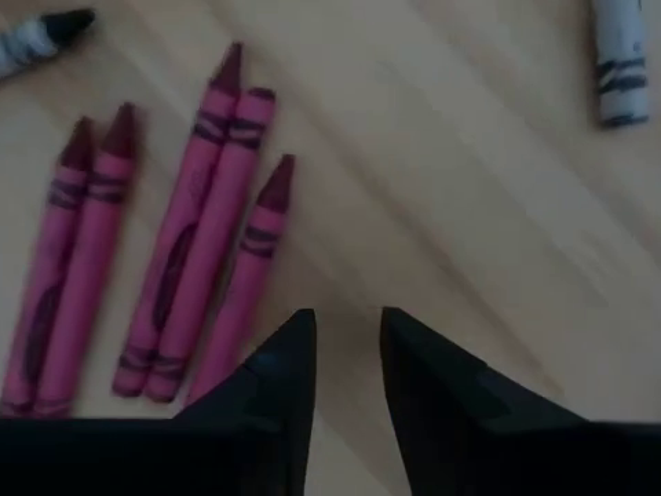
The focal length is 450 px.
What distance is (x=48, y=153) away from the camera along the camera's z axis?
11.1 cm

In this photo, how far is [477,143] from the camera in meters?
0.107

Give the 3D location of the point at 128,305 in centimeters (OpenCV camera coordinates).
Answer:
(-5.3, 1.5, 11.5)

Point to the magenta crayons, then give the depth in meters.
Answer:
[156, 262], 0.108 meters

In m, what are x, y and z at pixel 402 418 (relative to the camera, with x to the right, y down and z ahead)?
(0.014, 0.034, 0.089)

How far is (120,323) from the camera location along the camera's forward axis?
0.116 m

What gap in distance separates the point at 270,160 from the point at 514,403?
75 mm

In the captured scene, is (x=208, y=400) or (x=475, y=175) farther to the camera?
(x=475, y=175)

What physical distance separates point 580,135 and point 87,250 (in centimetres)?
12.2

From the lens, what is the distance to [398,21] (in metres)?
0.105

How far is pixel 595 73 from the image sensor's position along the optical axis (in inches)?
4.12

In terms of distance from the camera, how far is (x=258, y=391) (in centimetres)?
6.4

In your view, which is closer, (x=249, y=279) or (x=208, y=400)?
(x=208, y=400)

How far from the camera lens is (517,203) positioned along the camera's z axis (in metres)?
0.109

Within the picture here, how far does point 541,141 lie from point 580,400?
0.211 feet

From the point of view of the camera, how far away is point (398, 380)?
0.091 meters

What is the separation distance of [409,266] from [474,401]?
0.050 metres
